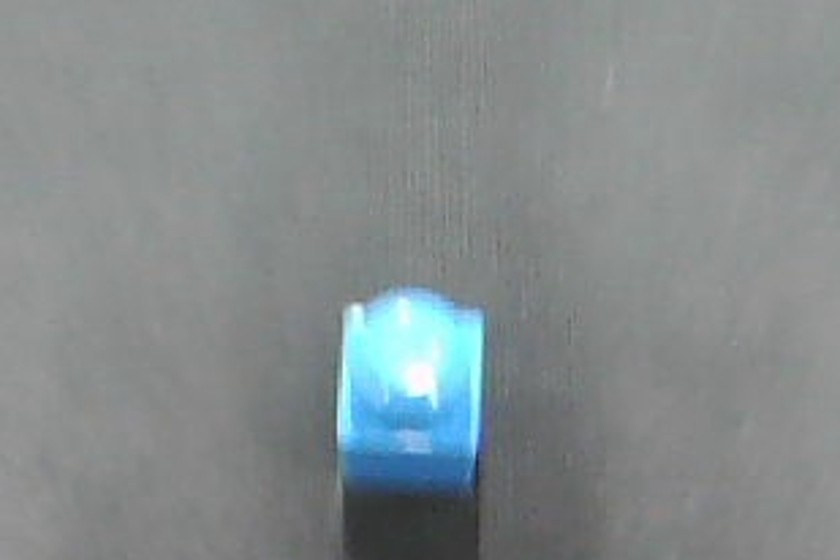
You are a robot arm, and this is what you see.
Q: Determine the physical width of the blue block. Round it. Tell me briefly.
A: Close to 0.03 metres.
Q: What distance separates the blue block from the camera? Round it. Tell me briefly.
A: Estimated at 0.28 metres.
